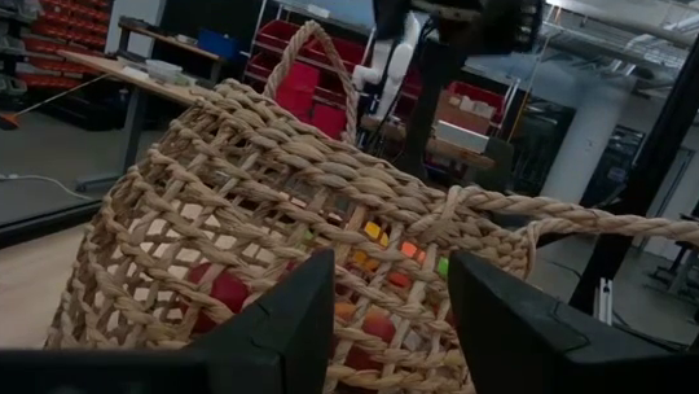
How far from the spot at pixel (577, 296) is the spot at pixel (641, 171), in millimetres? 237
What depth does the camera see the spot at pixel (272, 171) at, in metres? 0.227
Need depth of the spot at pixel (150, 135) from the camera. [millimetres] 3616
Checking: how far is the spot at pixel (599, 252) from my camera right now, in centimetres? 70.5
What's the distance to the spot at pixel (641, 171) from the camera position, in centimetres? 65.2
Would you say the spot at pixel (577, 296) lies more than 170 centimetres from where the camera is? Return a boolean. false
